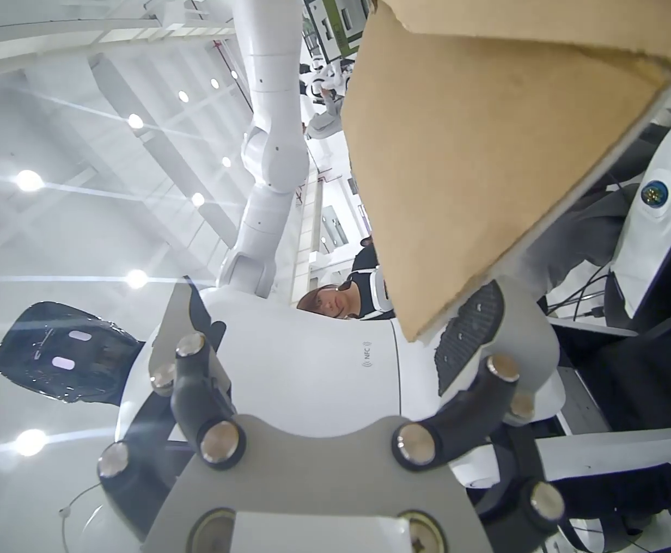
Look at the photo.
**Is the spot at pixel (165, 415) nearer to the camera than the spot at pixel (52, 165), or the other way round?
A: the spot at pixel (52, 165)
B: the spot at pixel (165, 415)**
B

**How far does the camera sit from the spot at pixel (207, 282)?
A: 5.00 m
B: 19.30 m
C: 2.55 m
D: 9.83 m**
A

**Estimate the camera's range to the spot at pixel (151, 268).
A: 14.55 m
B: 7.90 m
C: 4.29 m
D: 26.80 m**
C

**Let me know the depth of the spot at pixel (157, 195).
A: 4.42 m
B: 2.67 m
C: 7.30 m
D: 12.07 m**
A

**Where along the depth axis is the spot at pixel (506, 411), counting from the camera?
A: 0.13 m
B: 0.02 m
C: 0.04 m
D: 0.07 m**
D

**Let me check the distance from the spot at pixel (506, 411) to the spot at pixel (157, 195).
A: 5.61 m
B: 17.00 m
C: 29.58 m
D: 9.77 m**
A

